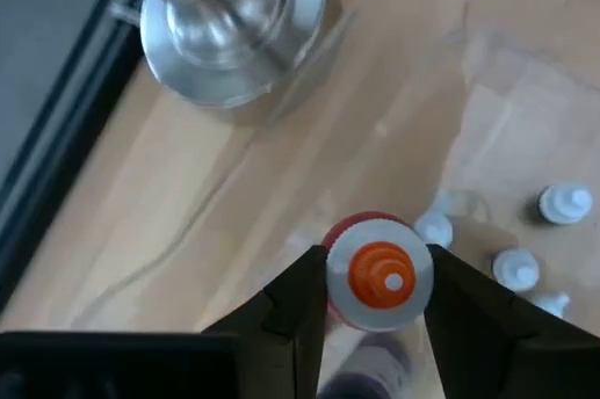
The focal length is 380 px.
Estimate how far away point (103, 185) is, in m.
0.274
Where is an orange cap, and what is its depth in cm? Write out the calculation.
Location: (381, 266)
Edge pixels: (348, 274), (414, 274)
Size in the image = 414 - 348 = 66 px
Actual size ≈ 1.5 cm
Distance from the camera = focal length * actual size / size in the image = 380 * 1.5 / 66 = 8.6 cm
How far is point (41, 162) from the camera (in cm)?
28.2
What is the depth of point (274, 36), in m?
0.218
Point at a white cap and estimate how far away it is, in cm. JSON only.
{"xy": [514, 263], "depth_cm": 16.2}
